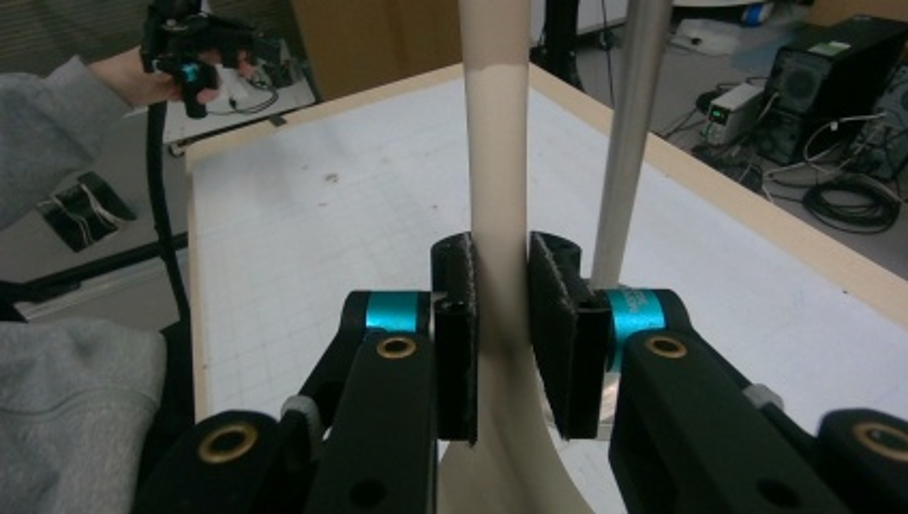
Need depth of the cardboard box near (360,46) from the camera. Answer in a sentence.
The estimated depth of the cardboard box near (360,46) from the camera is 196.1 cm.
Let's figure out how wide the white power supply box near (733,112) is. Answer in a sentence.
From the image, the width of the white power supply box near (733,112) is estimated at 16.6 cm.
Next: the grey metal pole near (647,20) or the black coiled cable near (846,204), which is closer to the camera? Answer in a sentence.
When the grey metal pole near (647,20) and the black coiled cable near (846,204) are compared by distance to the camera, the closer is the grey metal pole.
